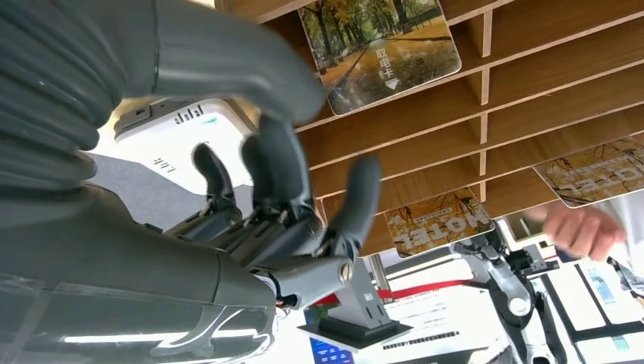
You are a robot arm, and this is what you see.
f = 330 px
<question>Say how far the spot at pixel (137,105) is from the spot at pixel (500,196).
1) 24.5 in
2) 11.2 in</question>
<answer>2</answer>
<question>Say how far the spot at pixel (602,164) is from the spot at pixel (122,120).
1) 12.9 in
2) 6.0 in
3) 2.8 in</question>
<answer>1</answer>
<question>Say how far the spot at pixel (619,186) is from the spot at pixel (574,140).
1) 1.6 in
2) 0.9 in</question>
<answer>1</answer>
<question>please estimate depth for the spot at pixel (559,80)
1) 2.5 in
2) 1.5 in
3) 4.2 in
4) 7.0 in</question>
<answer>4</answer>
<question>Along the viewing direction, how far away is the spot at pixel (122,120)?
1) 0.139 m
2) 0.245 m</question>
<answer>2</answer>
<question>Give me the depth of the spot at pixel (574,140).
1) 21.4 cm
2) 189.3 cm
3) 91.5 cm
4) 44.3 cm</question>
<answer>1</answer>
